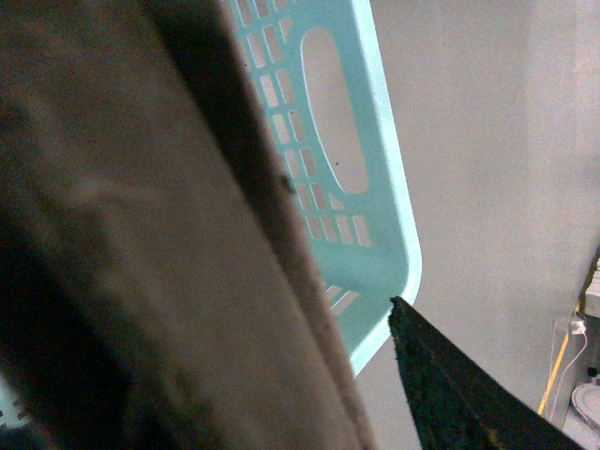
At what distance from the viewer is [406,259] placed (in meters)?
0.257

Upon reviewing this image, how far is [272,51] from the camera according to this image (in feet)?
0.772

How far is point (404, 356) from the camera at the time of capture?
0.290 feet

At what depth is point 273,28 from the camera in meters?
0.230

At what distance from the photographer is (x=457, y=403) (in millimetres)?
71

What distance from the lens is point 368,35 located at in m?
0.209

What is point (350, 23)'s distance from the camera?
0.674 feet

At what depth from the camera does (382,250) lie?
0.268 metres

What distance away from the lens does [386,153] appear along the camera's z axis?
0.227 m
